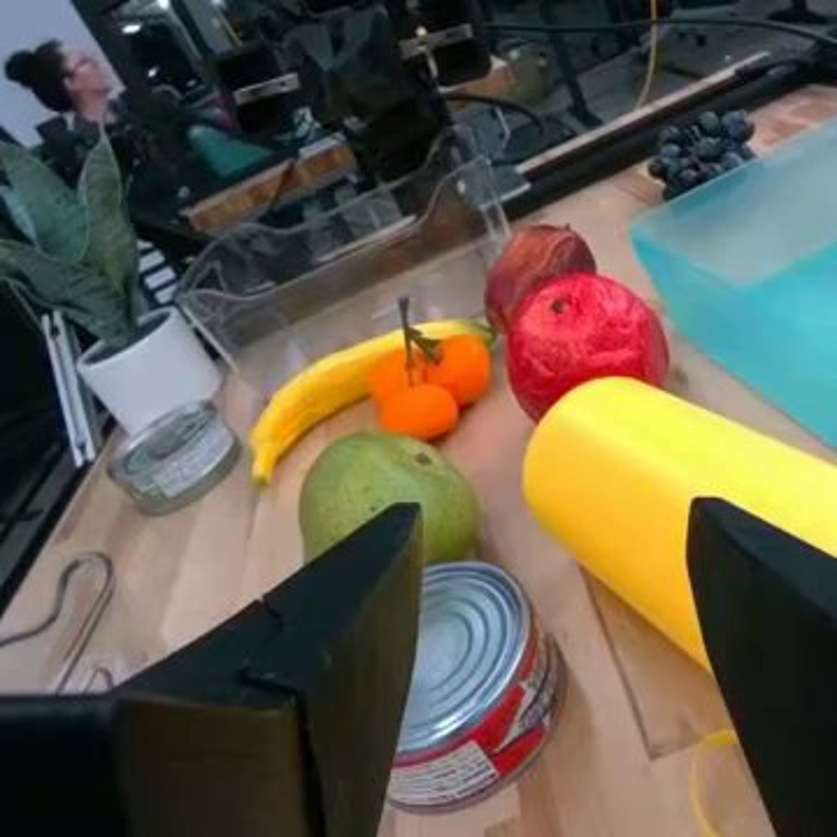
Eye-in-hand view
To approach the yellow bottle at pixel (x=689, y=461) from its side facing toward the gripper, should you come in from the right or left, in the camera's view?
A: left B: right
A
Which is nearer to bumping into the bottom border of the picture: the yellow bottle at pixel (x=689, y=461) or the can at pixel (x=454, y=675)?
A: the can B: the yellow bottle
A
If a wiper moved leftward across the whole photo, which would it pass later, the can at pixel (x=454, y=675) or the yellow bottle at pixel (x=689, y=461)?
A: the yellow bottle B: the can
B
